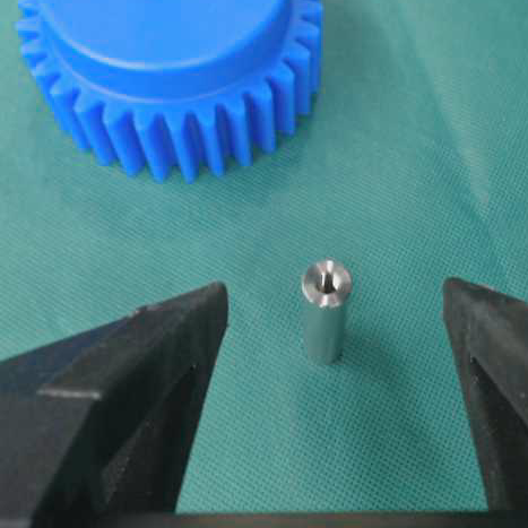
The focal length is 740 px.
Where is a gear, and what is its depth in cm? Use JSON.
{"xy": [167, 66], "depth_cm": 19.3}
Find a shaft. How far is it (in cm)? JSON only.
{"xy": [323, 312], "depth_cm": 15.7}
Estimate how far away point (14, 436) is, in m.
0.080
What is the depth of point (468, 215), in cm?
21.6
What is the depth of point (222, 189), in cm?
21.8
